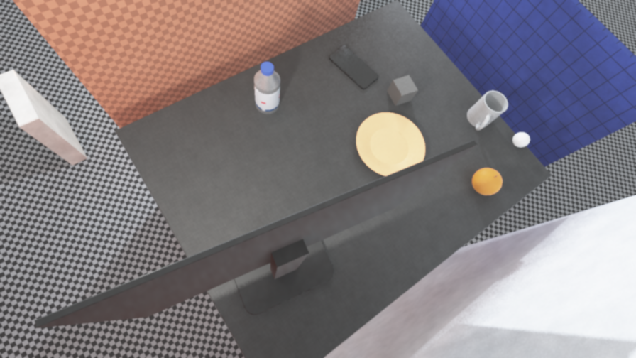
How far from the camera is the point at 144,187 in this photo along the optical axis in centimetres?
177.1

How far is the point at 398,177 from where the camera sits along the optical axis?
17.27 inches

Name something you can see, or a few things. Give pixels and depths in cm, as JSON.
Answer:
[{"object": "plate", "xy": [390, 143], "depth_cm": 96.3}, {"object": "bottle", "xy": [267, 89], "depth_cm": 84.2}, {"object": "monitor", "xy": [258, 254], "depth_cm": 52.0}, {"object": "block", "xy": [402, 90], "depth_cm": 96.7}]

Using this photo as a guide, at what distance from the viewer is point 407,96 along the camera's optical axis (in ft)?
3.241

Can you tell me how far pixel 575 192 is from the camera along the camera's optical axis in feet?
6.906

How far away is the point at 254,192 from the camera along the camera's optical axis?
0.869 m

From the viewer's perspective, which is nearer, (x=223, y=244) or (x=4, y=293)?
(x=223, y=244)

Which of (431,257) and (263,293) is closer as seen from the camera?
(263,293)

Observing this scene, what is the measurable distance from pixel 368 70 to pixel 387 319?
2.884 ft

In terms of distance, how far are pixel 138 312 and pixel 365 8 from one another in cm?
237.2

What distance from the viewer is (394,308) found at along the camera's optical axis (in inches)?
54.15

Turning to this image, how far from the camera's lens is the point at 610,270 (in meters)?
0.617

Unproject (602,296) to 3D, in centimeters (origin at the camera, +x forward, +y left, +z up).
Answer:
(55.9, -45.6, -18.8)

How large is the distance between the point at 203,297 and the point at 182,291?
47.89 inches

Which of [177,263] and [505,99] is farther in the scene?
[505,99]

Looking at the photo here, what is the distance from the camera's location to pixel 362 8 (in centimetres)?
237.3

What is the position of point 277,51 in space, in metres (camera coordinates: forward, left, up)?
(1.292, 0.148, 0.471)

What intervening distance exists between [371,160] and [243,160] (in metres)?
0.336
